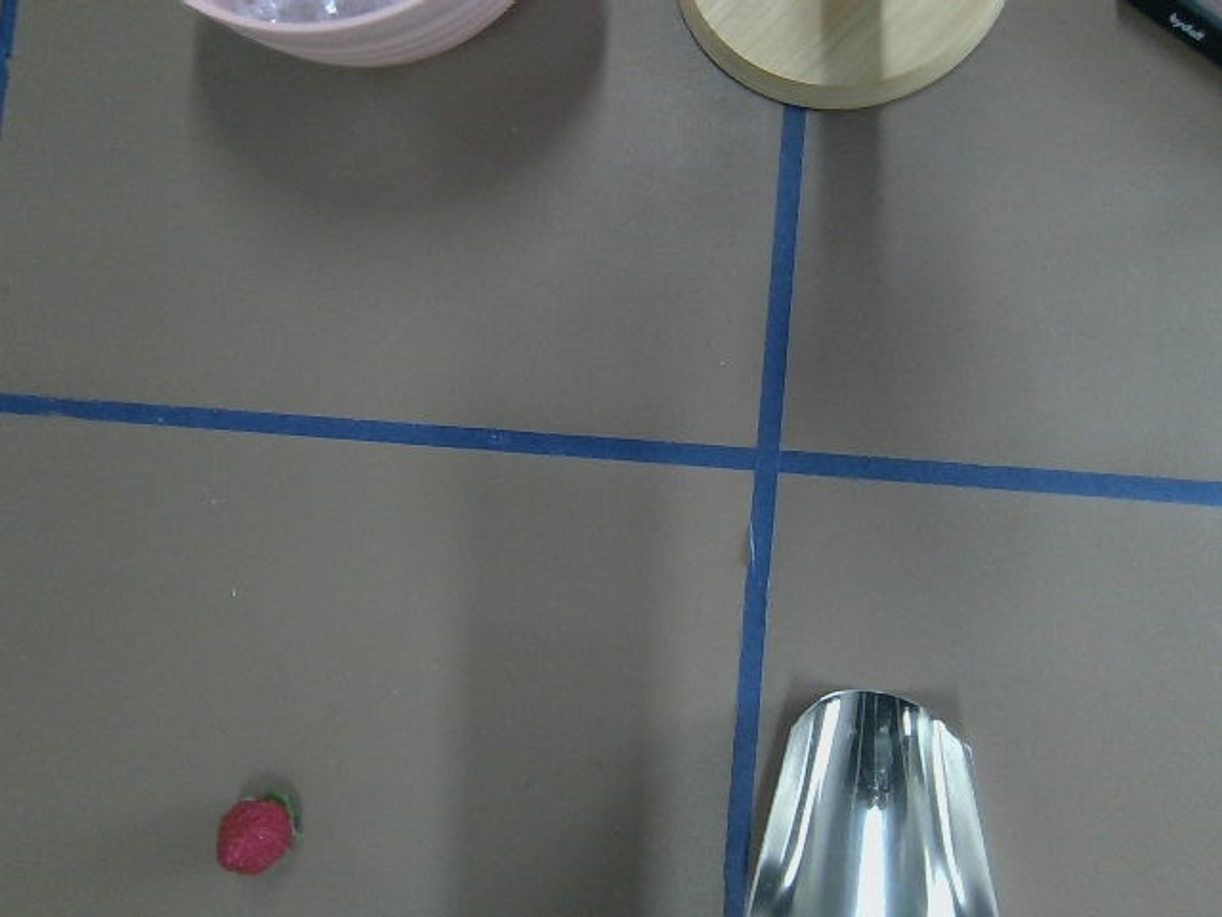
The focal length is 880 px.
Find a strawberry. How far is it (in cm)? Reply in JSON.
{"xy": [256, 831], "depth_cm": 37.8}
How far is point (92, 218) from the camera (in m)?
0.434
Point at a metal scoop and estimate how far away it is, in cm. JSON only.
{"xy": [871, 835], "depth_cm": 35.3}
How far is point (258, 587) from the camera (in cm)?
41.1
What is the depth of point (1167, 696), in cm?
35.9
